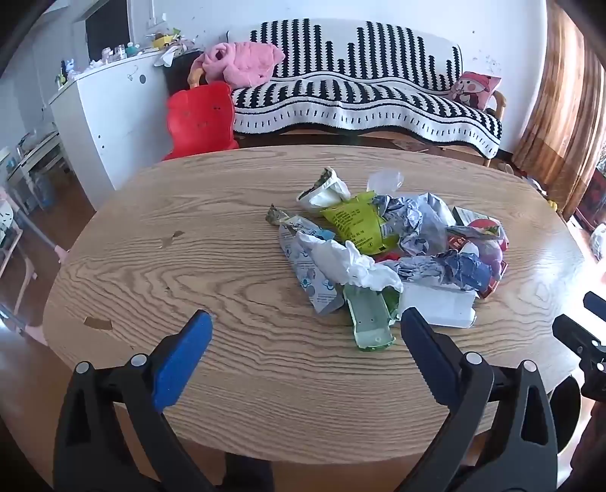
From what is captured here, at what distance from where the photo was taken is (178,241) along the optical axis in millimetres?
306

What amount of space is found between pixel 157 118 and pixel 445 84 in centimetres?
194.3

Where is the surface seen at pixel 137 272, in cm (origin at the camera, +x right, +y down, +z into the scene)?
(-23.6, 3.8, 26.9)

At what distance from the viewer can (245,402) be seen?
170mm

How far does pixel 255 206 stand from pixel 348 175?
175mm

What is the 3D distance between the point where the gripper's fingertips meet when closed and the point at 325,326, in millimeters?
103

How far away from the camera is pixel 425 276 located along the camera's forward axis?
0.196 m

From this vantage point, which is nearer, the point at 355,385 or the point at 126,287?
the point at 355,385

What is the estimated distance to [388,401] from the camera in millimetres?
165

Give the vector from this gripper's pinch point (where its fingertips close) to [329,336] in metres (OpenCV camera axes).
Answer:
(0.025, 0.053, 0.083)

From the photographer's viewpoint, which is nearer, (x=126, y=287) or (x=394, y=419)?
(x=394, y=419)

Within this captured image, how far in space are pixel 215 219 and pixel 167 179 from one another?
0.740ft

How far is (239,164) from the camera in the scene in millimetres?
447

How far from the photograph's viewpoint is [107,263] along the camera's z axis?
28.1 cm

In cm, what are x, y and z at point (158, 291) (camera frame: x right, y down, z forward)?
(-18.4, 5.7, 24.9)

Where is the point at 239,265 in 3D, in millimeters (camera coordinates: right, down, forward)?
(-77, 24, 275)

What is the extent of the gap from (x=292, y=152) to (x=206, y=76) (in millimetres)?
970

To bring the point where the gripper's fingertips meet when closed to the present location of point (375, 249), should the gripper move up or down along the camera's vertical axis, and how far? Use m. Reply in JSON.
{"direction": "up", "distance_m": 0.030}

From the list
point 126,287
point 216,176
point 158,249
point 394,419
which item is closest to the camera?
point 394,419

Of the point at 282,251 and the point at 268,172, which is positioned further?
the point at 268,172

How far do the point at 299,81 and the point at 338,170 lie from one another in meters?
0.892

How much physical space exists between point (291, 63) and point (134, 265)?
1.446 meters

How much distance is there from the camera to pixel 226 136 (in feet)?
2.995

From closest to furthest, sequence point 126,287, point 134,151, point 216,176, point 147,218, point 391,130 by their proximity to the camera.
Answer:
point 126,287, point 147,218, point 216,176, point 391,130, point 134,151

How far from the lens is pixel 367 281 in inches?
7.01

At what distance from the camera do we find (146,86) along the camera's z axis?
96.4 cm

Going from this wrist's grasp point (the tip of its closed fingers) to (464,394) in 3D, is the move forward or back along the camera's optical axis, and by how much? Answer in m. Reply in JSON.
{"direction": "back", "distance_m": 0.083}
